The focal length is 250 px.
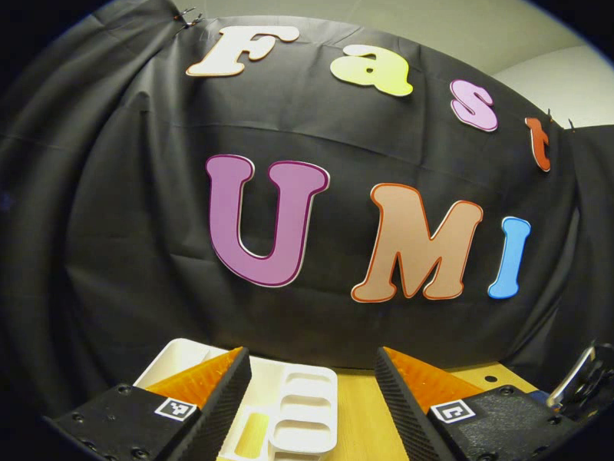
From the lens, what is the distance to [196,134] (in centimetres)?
48.8

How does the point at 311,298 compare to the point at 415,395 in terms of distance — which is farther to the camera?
the point at 311,298

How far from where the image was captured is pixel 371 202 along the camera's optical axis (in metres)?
0.493

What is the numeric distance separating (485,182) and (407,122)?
0.263 m

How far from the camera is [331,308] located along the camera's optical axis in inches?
21.50

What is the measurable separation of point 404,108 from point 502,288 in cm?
61.8

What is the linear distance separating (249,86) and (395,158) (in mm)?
392

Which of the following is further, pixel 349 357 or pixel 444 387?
pixel 349 357

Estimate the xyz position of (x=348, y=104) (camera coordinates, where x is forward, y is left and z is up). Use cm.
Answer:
(49.2, -9.1, 33.0)

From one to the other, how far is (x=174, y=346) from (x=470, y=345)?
2.740ft

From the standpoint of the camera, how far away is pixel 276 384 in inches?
16.46

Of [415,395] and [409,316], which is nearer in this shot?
[415,395]

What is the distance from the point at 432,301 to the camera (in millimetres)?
546

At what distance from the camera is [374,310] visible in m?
0.548

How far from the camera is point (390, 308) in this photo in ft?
1.799

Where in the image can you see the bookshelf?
(294,414)

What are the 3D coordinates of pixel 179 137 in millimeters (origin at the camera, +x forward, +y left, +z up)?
(486, 299, 250)

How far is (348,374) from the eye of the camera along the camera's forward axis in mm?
629
